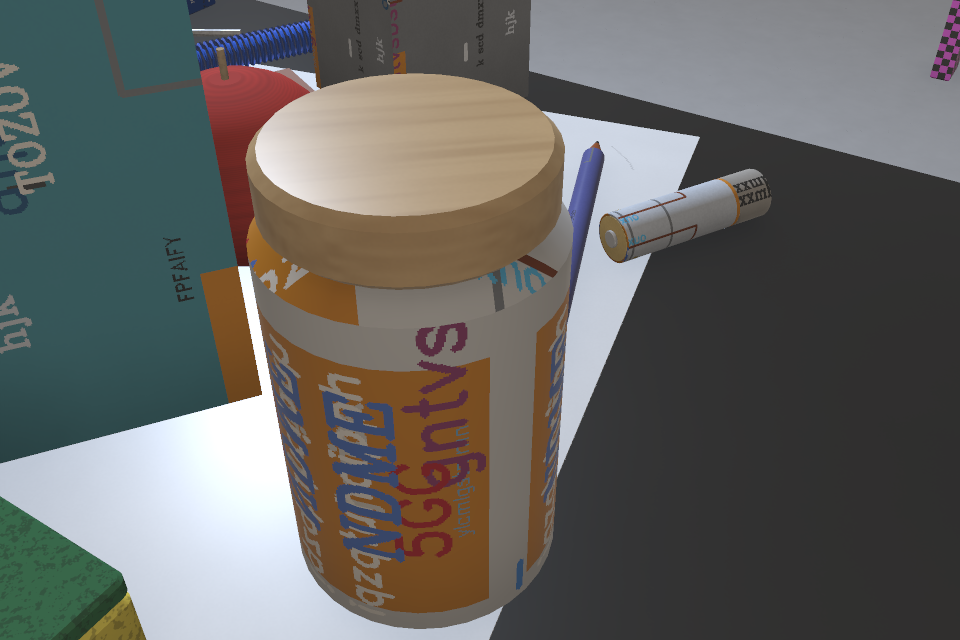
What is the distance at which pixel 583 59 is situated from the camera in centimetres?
246.2

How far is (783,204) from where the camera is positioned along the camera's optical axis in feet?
1.245

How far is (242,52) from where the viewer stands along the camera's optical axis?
45.9 centimetres

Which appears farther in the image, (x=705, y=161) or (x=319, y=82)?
(x=319, y=82)

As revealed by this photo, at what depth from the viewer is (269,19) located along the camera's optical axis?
0.530 meters

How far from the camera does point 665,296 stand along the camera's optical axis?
0.333m

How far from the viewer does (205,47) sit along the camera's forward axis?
1.489ft

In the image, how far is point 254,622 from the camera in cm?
23.2

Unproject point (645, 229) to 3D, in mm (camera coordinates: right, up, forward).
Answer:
(57, 31, 338)

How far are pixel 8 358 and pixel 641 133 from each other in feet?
0.897

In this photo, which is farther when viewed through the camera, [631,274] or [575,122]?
[575,122]

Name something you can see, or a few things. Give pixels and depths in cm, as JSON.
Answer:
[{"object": "jar", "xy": [415, 337], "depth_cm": 17.0}]

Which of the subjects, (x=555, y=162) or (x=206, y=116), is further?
(x=206, y=116)

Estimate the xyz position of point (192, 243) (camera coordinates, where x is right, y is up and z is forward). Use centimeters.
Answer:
(-7.5, 2.0, 25.4)

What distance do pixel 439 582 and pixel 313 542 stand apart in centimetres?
3.1

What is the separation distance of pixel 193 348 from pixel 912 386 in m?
0.214

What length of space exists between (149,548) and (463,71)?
25.0cm

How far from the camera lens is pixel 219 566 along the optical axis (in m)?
0.244
